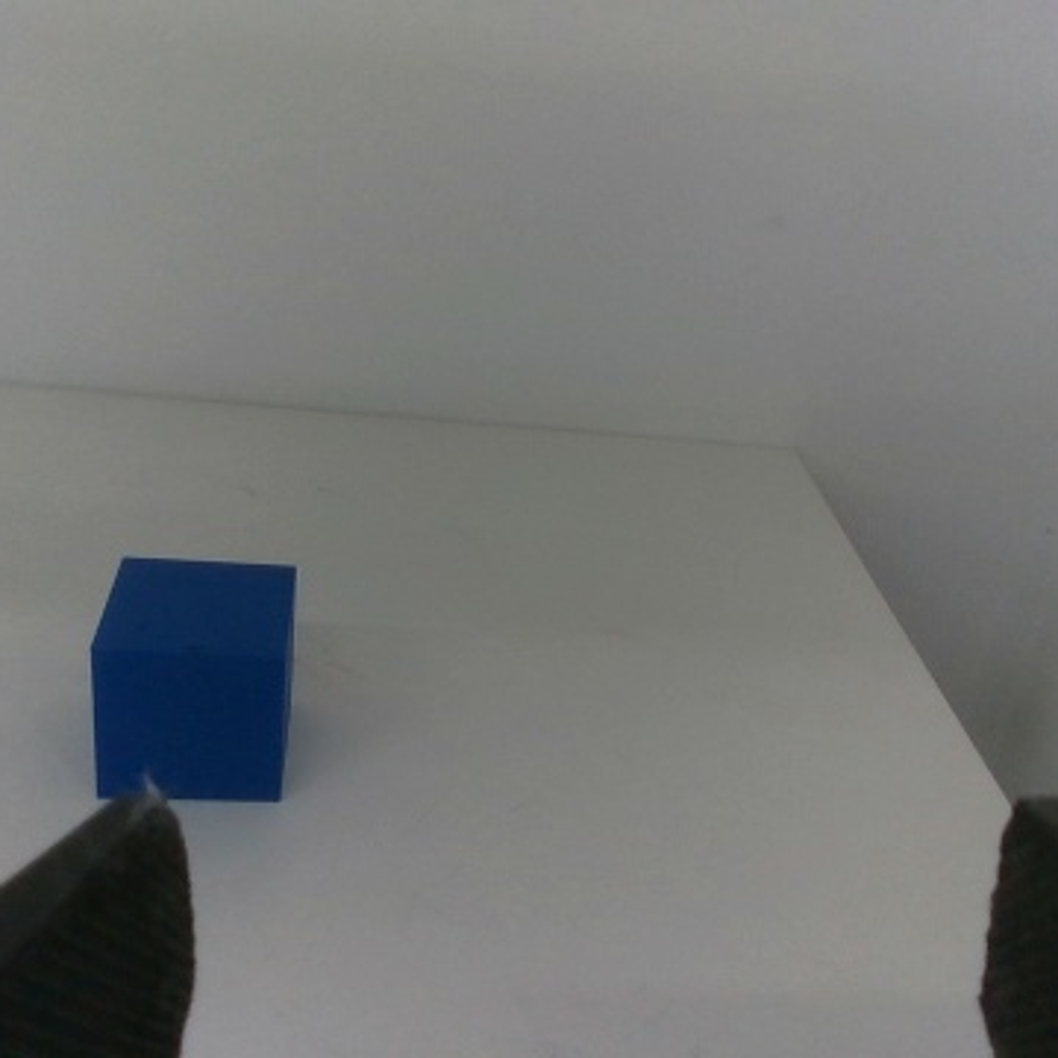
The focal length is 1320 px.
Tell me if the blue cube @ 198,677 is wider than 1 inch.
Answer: Yes.
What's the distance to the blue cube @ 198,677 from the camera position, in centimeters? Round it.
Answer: Approximately 36 centimeters.
